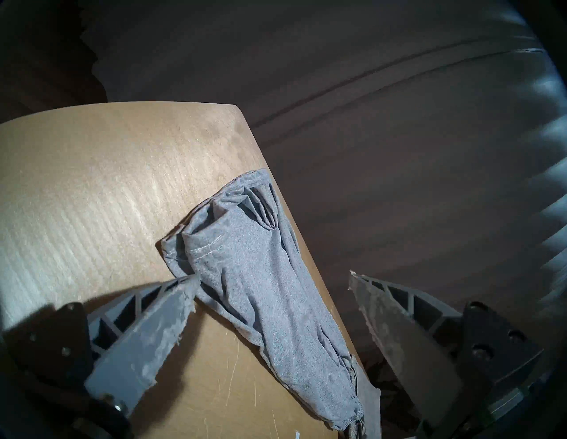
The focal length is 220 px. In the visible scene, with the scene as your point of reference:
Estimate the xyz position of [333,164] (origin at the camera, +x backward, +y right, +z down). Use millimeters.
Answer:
(-907, 231, -230)

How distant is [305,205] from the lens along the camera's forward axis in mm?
1004

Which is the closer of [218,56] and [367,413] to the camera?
[367,413]

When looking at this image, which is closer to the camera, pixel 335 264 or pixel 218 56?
pixel 218 56

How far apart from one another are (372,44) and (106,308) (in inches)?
39.22

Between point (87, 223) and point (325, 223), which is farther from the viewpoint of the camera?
point (325, 223)

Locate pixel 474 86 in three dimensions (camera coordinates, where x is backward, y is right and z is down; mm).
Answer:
(-676, 788, -534)

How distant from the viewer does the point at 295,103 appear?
818 mm

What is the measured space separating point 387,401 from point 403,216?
3.844 feet

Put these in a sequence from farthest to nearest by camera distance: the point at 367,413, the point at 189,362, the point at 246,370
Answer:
the point at 367,413 → the point at 246,370 → the point at 189,362

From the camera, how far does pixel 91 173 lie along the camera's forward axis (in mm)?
111

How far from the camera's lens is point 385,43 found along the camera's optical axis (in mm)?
676

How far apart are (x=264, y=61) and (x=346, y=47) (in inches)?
12.33

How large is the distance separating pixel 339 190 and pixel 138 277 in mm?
916

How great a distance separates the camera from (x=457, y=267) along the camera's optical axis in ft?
3.285

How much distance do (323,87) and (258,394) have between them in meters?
0.911

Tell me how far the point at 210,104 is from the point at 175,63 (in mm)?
799

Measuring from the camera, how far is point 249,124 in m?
0.877

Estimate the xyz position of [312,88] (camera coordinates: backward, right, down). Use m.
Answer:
(-0.786, 0.127, -0.496)

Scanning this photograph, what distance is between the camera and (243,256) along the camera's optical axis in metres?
0.228

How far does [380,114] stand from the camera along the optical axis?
0.796m

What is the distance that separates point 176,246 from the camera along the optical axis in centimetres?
14.5

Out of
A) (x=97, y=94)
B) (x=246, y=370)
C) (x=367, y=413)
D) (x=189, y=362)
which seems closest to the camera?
(x=189, y=362)
